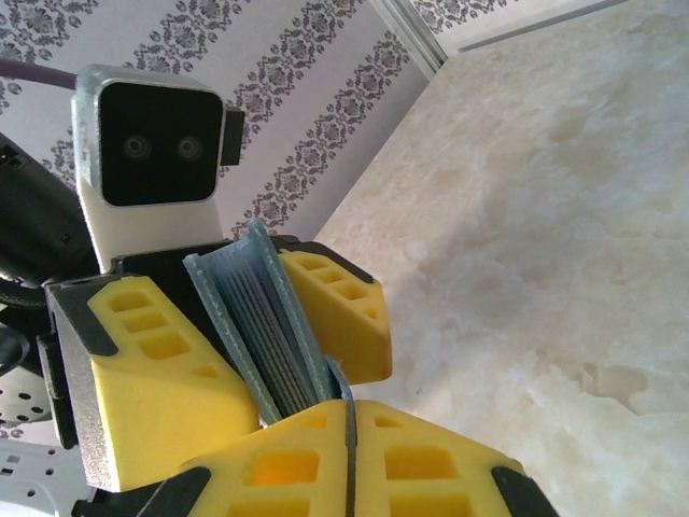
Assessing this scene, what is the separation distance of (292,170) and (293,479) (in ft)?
2.316

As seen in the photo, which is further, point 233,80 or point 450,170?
point 233,80

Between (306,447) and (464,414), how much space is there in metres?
0.296

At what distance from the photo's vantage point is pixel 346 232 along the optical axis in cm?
65.0

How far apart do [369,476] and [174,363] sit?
60 millimetres

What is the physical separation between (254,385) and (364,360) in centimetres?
4.8

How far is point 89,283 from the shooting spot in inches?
5.03

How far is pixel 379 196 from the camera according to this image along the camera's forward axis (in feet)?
2.114

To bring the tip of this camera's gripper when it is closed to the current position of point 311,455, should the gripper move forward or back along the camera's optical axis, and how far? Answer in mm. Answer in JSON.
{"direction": "back", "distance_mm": 24}

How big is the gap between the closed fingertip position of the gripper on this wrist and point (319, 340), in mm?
59

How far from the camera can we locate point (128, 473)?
10.1 centimetres

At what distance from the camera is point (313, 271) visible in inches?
6.27

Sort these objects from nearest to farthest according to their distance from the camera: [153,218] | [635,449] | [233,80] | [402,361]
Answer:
[153,218] → [635,449] → [402,361] → [233,80]

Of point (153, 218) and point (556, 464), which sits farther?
point (556, 464)

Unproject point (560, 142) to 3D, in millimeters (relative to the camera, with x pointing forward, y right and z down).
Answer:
(435, 223, -124)

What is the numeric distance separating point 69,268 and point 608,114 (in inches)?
18.34

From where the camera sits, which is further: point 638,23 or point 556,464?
point 638,23

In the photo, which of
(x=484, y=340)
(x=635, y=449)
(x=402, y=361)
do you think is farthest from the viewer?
(x=402, y=361)

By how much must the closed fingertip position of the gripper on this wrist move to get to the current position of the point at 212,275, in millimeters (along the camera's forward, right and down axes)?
(12, -34, -32)

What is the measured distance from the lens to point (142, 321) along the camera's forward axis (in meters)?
0.115

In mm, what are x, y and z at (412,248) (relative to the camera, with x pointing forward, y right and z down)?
(508, 82, -18)

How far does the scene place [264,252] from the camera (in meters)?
0.104

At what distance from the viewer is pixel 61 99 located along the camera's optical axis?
0.574 meters

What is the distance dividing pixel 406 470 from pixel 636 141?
410 millimetres

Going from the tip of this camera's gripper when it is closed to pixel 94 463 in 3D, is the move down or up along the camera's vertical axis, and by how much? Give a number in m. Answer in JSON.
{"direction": "down", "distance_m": 0.020}

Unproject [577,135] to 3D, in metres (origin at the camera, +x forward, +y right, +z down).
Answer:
(0.423, 0.235, -0.129)

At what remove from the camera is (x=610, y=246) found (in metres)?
0.328
